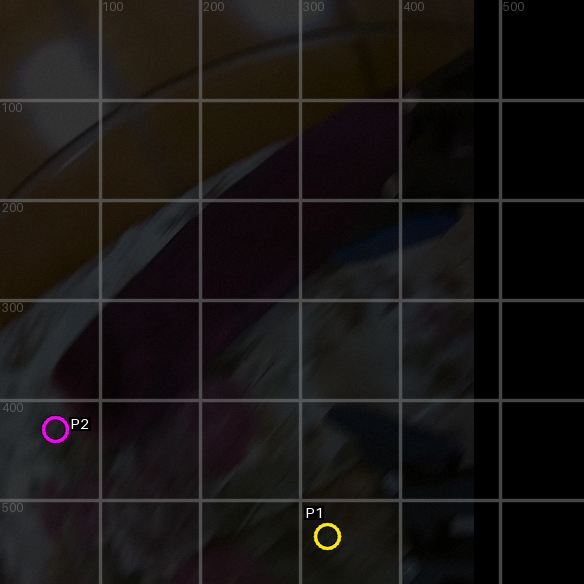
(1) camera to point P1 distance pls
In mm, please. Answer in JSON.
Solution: {"answer_mm": 87}
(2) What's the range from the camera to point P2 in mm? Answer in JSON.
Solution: {"answer_mm": 195}
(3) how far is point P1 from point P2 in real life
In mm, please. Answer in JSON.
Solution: {"answer_mm": 209}
